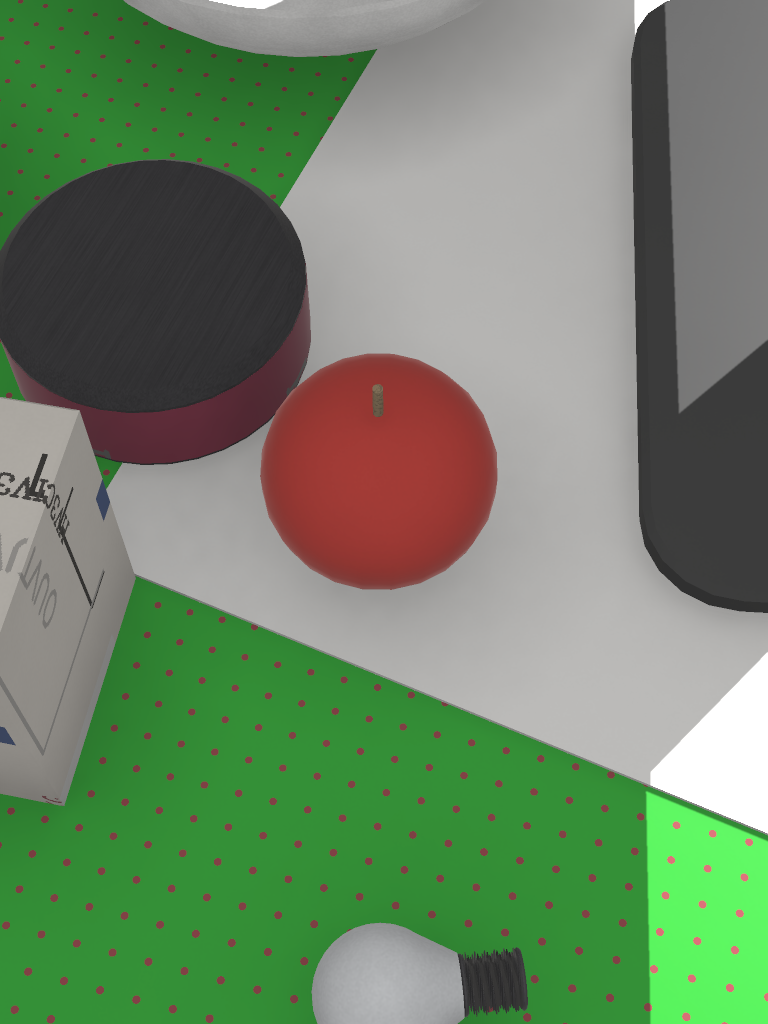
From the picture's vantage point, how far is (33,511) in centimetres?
31.2

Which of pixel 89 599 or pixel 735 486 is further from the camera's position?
pixel 735 486

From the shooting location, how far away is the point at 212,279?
1.310 ft

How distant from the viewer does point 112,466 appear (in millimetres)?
414

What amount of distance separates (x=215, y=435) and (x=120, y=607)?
0.053 metres

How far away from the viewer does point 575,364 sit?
1.403ft

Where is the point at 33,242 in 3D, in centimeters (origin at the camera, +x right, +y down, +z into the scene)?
(-9.5, -7.3, 40.6)

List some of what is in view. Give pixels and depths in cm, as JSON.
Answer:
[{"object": "can", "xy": [157, 308], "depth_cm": 39.5}]

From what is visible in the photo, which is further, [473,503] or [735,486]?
[735,486]

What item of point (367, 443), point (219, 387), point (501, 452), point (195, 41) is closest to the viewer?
point (367, 443)

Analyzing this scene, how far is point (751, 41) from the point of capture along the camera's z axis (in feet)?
1.560

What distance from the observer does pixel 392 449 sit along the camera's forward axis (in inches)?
13.83

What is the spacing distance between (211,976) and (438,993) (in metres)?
0.058

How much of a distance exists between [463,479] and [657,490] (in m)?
0.066

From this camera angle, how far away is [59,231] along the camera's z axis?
0.408 metres

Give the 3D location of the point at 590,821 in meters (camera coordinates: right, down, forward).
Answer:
(0.050, 0.075, 0.364)

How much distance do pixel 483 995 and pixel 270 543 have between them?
133 millimetres

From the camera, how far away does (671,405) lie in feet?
1.342
